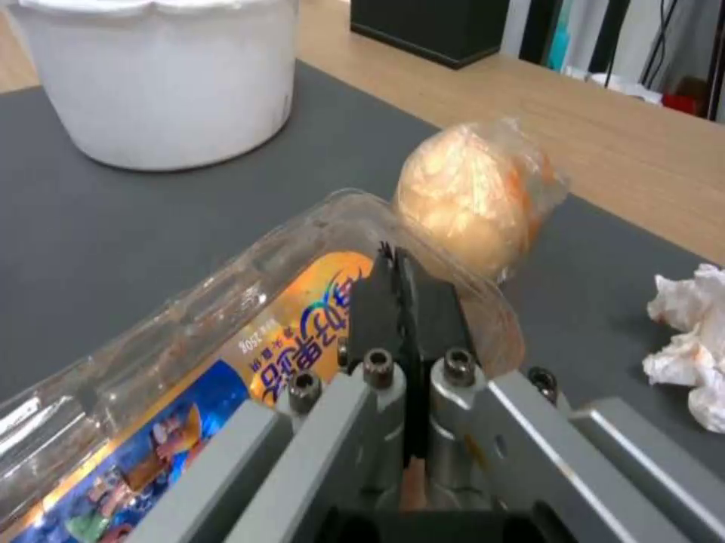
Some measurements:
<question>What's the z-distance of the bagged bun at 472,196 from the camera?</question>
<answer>about 19.3 centimeters</answer>
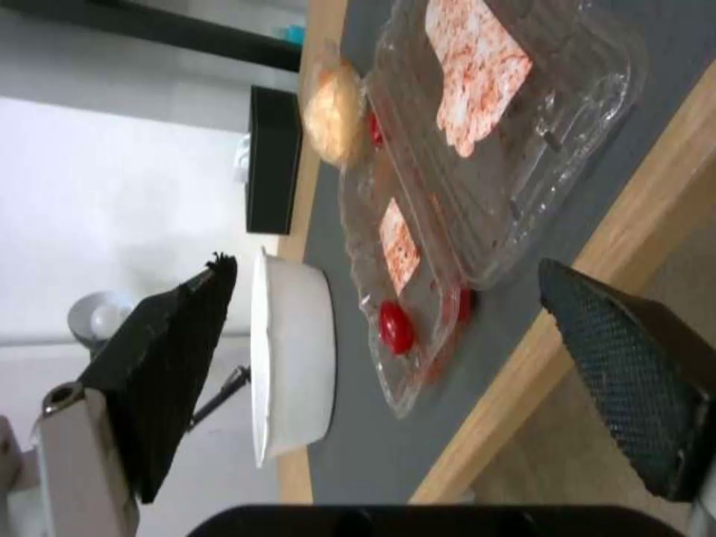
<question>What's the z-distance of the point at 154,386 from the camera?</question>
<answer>about 8.1 centimeters</answer>
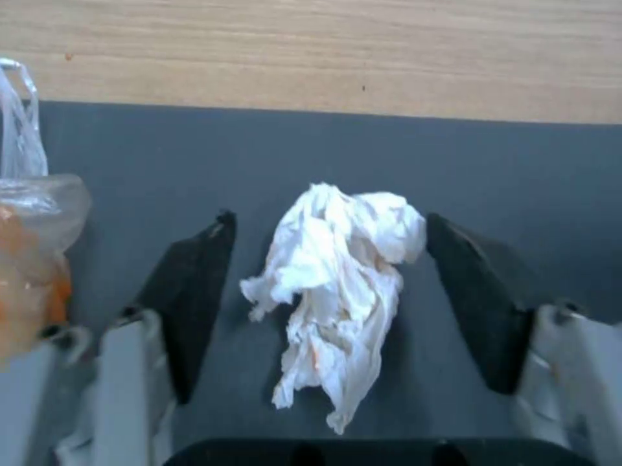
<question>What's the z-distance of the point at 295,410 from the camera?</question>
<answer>about 12.6 centimeters</answer>
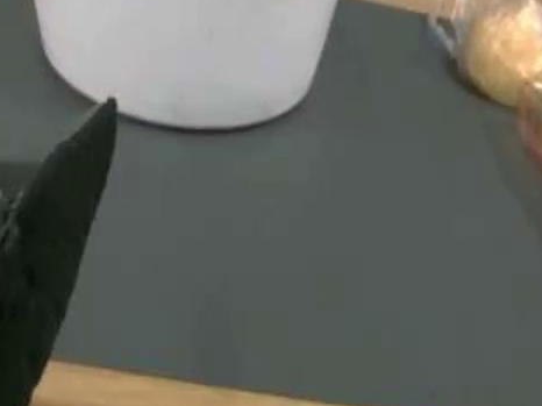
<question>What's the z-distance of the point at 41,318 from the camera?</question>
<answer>about 9.8 centimeters</answer>
